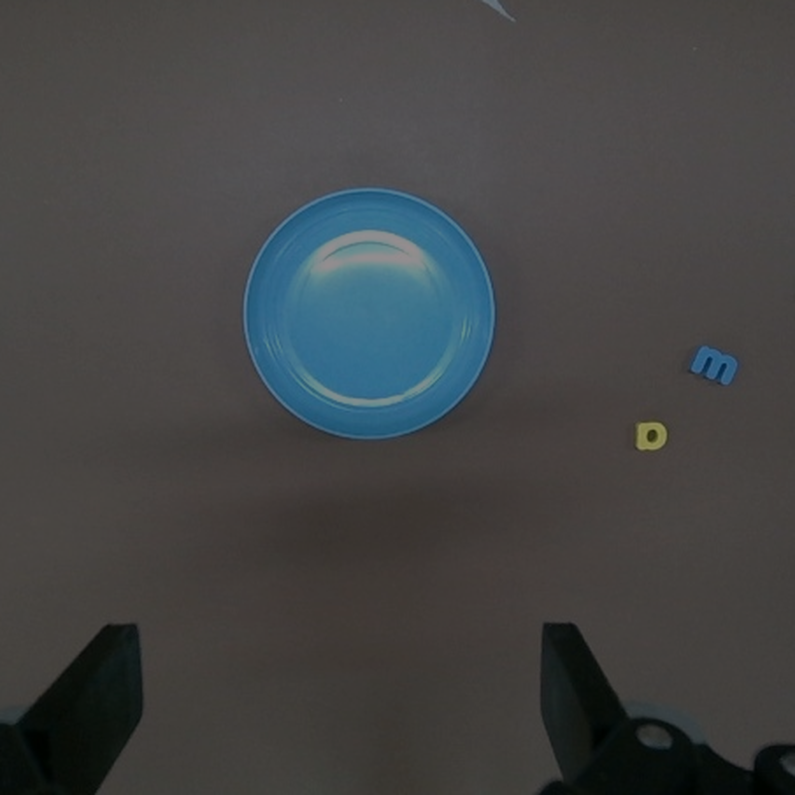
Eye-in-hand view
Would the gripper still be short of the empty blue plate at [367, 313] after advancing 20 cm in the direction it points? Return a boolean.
True
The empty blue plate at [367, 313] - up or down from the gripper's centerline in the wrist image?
Up
